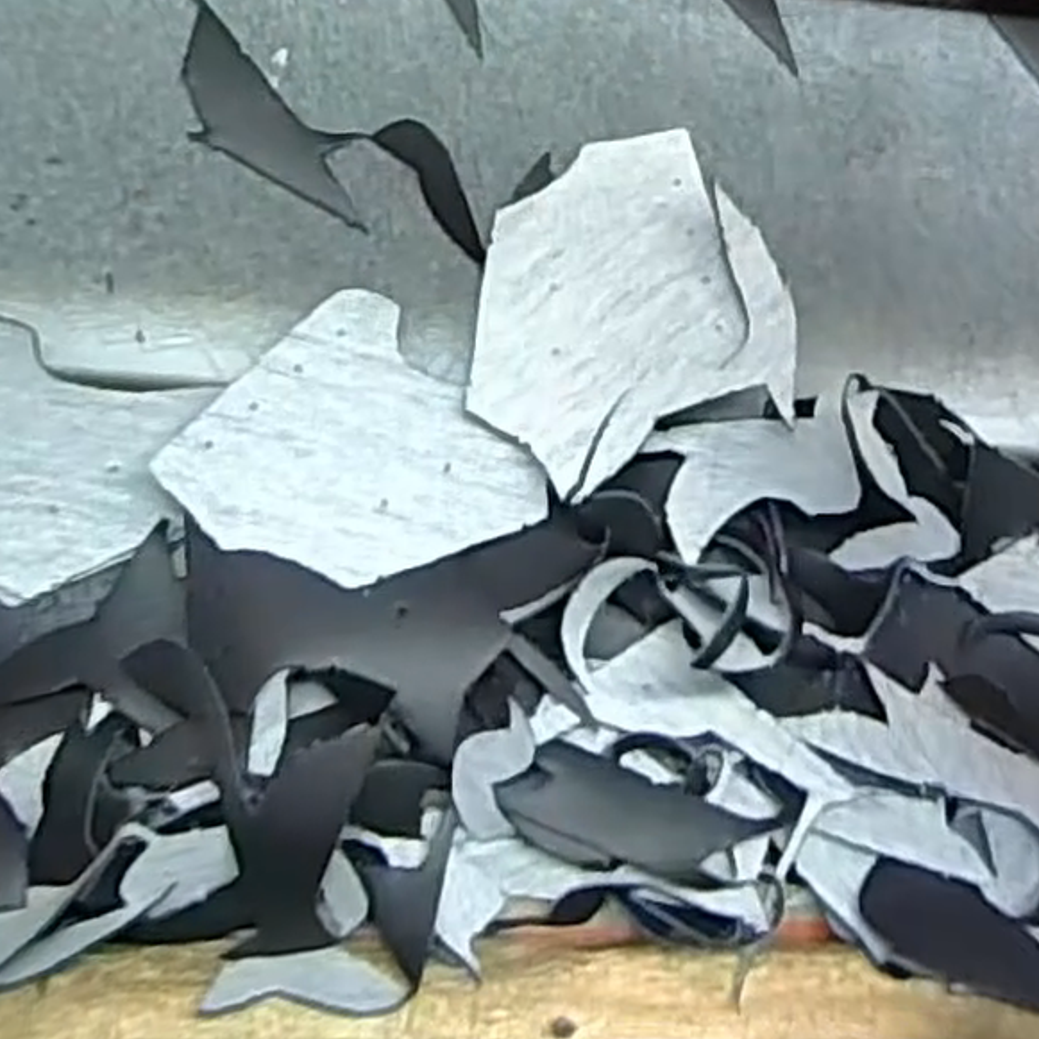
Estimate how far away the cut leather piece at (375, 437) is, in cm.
43.7
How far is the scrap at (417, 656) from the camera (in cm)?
43.0
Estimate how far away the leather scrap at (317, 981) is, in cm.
40.1
